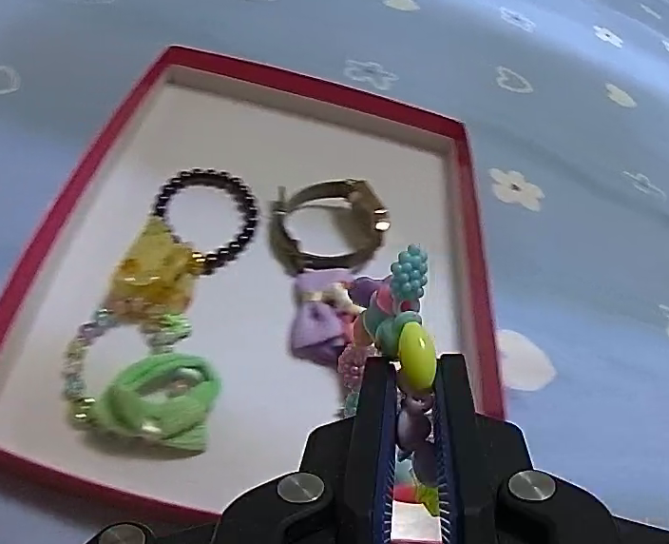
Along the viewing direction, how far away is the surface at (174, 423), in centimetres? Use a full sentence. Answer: The distance from the camera to the surface at (174, 423) is 21.2 cm.
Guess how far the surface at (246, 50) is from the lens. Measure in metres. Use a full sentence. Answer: In camera coordinates, the surface at (246, 50) has a depth of 0.431 m.
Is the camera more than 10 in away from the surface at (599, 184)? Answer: yes
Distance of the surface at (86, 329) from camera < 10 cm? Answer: no
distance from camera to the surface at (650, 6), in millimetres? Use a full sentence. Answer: The surface at (650, 6) appears at a camera distance of 803 mm.
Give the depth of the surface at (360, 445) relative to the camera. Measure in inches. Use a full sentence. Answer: The distance from the camera to the surface at (360, 445) is 3.5 in.
